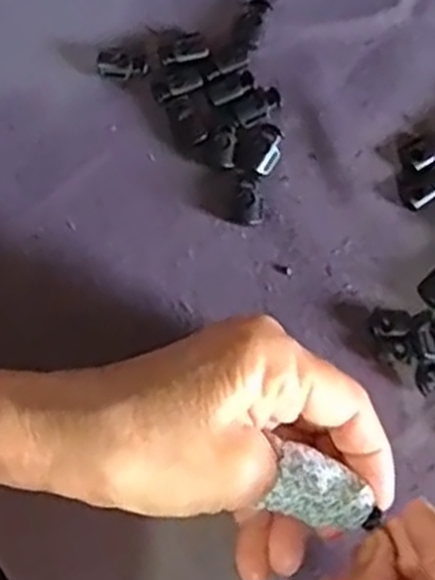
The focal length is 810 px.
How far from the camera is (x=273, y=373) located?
25.9 centimetres

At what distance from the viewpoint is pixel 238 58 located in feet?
1.073

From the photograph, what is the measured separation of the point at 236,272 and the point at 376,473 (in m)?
0.091

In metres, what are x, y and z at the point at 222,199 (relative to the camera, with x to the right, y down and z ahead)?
(0.002, -0.036, 0.322)

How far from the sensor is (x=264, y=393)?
0.856 ft

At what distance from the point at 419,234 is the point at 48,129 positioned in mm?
156

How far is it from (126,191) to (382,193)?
0.103 m

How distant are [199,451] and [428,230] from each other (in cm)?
13.6

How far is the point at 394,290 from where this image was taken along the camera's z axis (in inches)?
12.61

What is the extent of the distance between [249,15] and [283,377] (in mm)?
157

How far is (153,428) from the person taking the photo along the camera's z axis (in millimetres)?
247

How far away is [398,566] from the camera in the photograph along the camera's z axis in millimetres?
271

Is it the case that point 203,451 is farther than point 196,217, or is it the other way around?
point 196,217

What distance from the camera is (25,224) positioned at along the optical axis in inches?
12.70

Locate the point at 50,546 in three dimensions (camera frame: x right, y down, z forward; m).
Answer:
(-0.061, 0.092, 0.302)

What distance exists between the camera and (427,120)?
328 millimetres

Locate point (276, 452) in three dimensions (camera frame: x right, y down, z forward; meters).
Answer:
(0.019, 0.051, 0.265)

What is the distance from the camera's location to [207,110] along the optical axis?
324 mm

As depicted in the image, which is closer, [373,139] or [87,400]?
[87,400]
